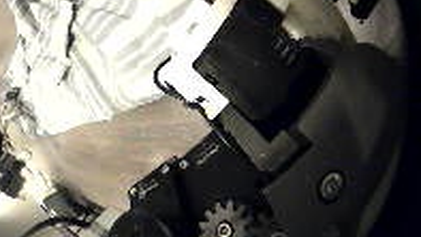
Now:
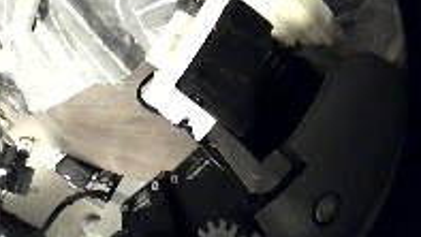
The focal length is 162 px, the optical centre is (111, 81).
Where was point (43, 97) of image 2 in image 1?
[54, 125]
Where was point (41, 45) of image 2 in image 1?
[62, 92]
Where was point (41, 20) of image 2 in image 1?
[66, 78]
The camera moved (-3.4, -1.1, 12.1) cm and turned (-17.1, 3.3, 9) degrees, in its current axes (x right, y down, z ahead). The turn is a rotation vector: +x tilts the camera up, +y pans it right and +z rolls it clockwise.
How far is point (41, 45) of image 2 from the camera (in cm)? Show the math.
Same point in image 1: (62, 92)
Lens distortion: too large to triangulate
Estimated depth ~ 19.1 cm
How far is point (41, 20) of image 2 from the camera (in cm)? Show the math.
Same point in image 1: (66, 78)
Lens distortion: too large to triangulate
Estimated depth ~ 15.7 cm
